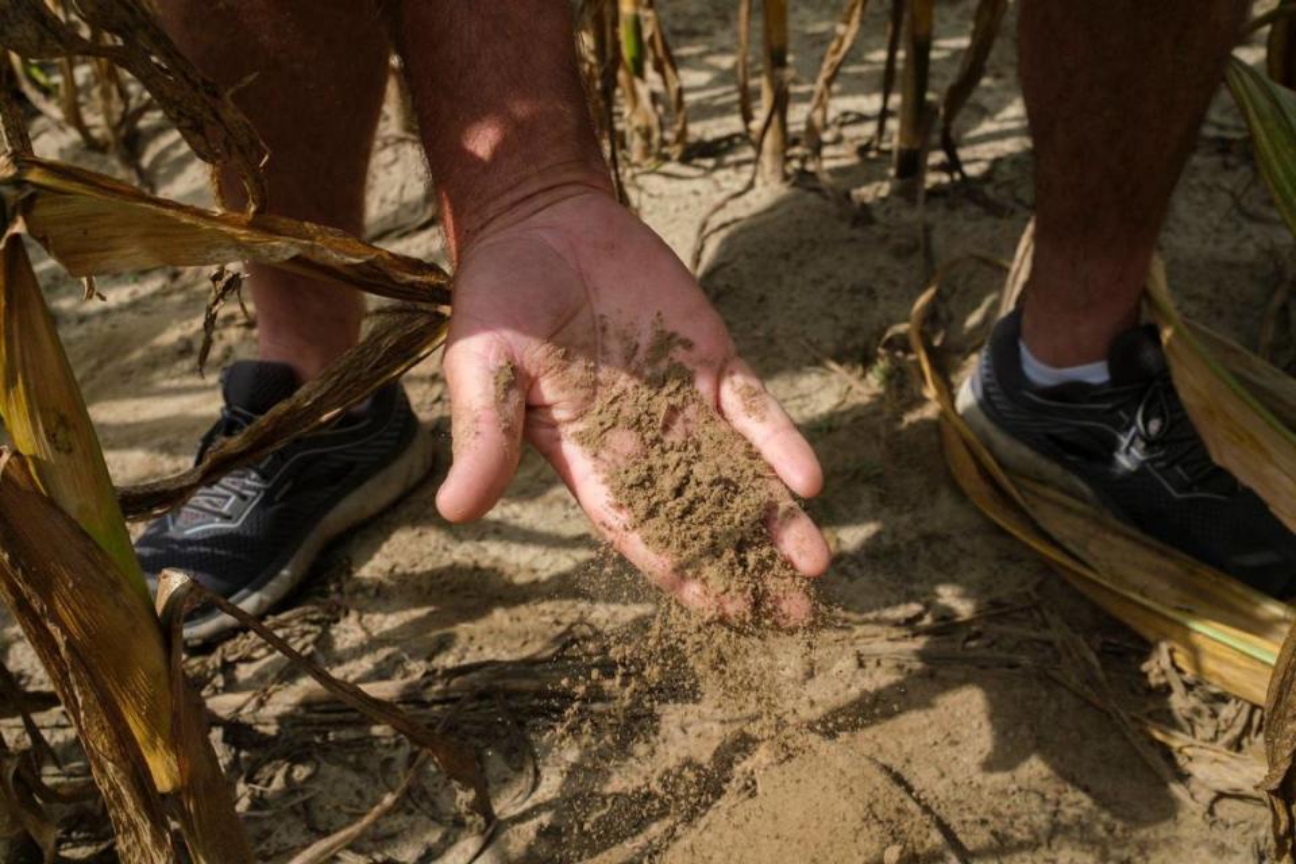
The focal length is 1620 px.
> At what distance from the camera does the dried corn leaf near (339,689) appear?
Around 37.2in
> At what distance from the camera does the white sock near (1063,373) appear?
Around 48.8in
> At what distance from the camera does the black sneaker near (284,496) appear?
Around 49.0in
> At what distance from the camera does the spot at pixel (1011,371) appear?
Around 49.8in
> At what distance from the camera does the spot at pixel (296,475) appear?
Around 49.2in
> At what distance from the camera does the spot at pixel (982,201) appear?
Around 61.1in
